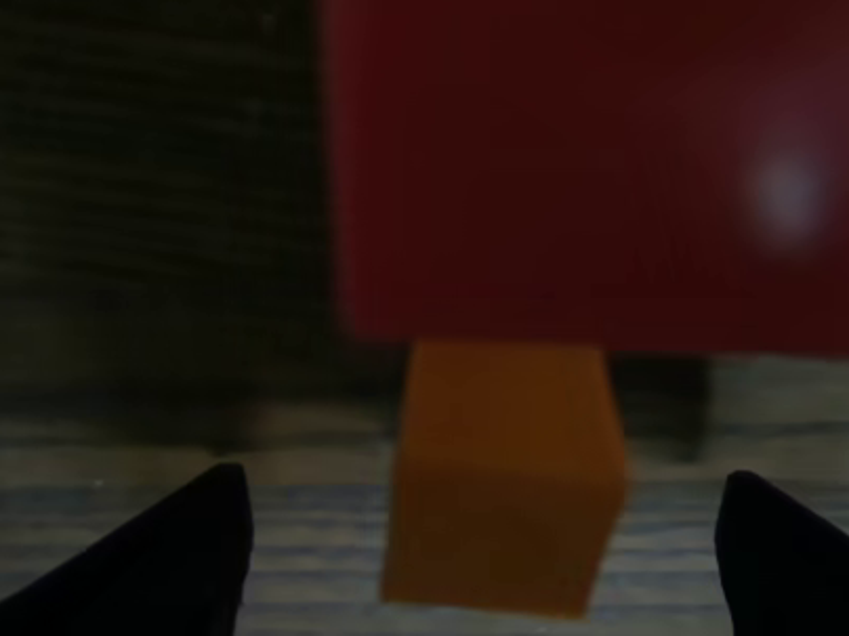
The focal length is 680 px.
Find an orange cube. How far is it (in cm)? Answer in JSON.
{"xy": [507, 473], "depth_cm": 7.3}
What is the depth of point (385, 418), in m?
0.104
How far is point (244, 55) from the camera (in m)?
0.079
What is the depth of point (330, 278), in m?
0.093
